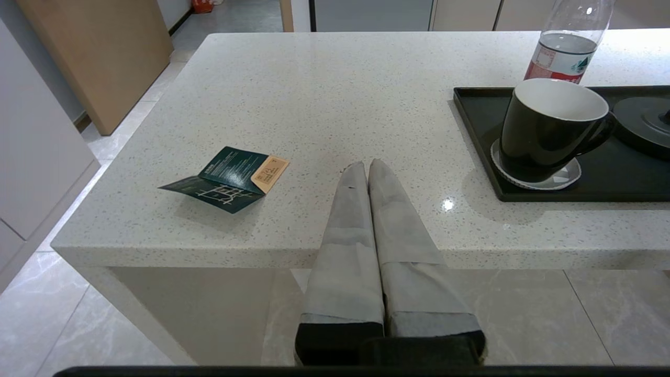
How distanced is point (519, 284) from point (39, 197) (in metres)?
1.950

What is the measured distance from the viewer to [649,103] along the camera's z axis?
1.644ft

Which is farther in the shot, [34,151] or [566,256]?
[34,151]

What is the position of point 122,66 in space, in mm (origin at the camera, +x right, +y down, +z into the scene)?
(-1346, -803, 2130)

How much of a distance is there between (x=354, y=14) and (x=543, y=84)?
5.589 ft

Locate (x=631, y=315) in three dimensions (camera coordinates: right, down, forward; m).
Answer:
(0.977, 0.403, 1.132)

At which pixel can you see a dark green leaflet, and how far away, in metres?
(231, 173), 0.434 metres

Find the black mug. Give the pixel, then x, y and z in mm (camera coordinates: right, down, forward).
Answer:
(549, 128), at (215, -67, 344)

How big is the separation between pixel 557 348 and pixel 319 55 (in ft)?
3.692

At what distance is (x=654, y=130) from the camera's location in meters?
0.457

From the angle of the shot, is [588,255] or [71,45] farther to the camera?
[71,45]

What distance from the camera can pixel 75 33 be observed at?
5.694 ft

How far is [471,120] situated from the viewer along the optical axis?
510 mm

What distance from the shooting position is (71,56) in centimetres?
169.8

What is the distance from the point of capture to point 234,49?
722mm

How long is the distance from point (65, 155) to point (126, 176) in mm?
1505

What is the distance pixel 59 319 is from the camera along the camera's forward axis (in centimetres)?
119.4

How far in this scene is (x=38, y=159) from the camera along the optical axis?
143.0 centimetres

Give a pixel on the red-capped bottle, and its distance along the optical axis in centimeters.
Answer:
[568, 44], 39.6 centimeters

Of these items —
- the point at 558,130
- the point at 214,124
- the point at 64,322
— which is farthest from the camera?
the point at 64,322
